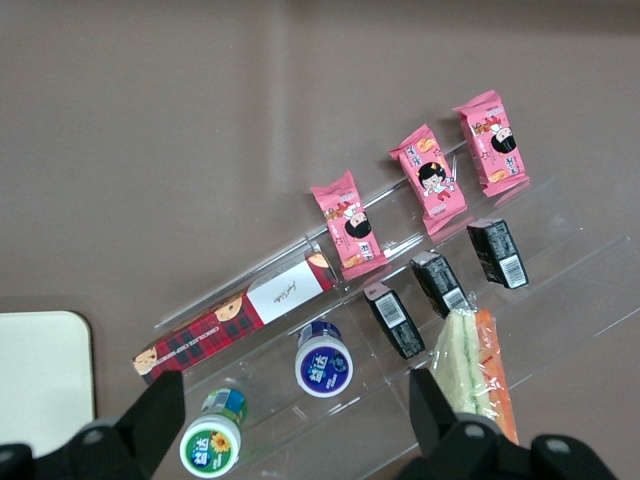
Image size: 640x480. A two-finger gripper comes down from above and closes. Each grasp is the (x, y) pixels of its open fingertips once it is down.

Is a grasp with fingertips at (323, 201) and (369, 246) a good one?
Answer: No

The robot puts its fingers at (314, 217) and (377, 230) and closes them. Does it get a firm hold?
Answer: Yes

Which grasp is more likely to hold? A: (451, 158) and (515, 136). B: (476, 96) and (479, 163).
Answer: A

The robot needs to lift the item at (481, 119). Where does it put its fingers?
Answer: [[448, 143], [507, 116]]

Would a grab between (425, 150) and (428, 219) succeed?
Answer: No

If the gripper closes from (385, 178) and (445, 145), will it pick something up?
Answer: Yes

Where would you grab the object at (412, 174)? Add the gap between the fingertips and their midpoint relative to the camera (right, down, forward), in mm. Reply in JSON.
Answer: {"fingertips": [[401, 205], [446, 152]], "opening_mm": 90, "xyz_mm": [127, -78, 491]}

